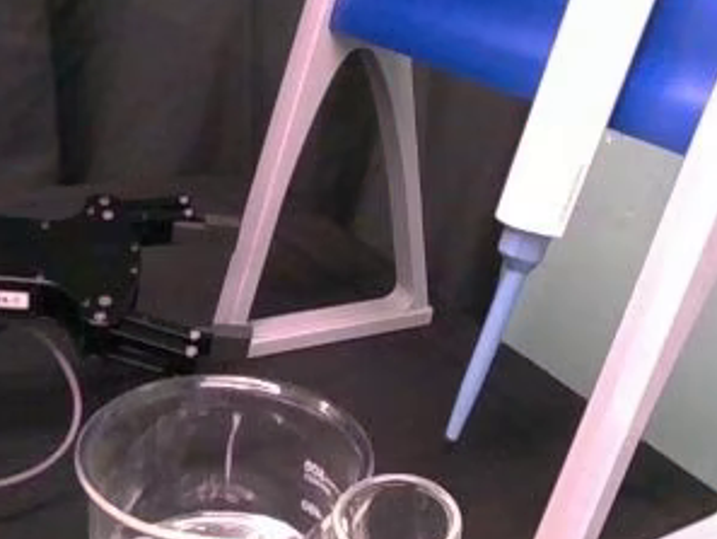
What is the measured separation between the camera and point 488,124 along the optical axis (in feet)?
3.37

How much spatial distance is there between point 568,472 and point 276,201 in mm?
269

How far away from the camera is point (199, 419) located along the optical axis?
13.45 inches

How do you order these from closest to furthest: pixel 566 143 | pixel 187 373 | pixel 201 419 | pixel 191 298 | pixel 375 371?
pixel 201 419
pixel 566 143
pixel 187 373
pixel 375 371
pixel 191 298

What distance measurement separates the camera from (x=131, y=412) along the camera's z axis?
32.2 cm

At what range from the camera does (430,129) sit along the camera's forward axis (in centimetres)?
101.7

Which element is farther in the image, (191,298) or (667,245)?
(191,298)

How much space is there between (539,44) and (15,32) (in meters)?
0.54

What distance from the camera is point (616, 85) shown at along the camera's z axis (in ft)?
1.23

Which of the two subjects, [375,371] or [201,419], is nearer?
[201,419]

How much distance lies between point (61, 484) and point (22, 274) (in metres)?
0.12

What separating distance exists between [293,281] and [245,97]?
0.884ft

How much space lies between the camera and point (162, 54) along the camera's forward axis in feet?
2.90

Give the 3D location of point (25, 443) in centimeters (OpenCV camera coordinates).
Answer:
(-17.7, 9.3, 49.4)

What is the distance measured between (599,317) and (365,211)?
276mm

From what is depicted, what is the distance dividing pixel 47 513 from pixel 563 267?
0.72 metres

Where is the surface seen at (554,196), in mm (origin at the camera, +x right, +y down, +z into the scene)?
(76, -28, 379)

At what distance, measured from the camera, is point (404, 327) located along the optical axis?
0.69 metres

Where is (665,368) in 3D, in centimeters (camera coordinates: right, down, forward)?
(11.5, 3.8, 36.1)

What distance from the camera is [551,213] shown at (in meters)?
0.38

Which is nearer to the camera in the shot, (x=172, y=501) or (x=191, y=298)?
(x=172, y=501)

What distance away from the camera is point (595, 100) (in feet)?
1.22

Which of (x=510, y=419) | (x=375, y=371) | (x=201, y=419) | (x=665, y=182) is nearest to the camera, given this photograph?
(x=201, y=419)
